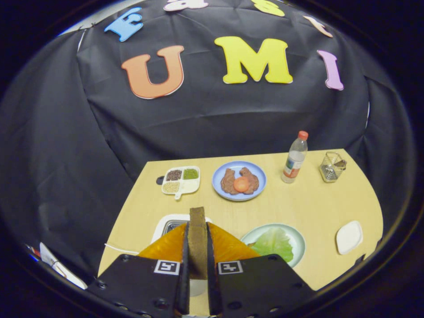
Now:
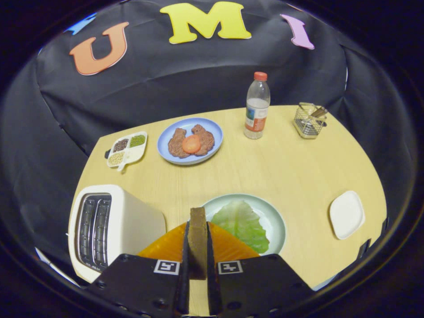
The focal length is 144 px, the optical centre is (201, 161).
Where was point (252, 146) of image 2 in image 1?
[286, 189]
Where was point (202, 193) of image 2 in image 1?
[249, 223]
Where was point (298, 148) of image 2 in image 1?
[321, 190]
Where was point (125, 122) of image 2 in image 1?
[174, 152]
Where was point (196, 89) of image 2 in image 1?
[242, 131]
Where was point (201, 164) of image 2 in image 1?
[248, 201]
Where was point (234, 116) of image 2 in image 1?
[273, 161]
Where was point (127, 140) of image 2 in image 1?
[180, 171]
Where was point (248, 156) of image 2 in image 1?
[283, 196]
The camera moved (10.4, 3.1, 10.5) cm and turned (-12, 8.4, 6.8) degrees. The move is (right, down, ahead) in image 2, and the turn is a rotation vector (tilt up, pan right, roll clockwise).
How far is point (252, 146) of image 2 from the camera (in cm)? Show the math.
In image 1: (286, 189)
Lens distortion: too large to triangulate
Depth by eye ~ 41.3 cm
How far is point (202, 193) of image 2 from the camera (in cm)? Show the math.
In image 1: (249, 223)
Lens distortion: too large to triangulate
Depth by eye ~ 33.6 cm
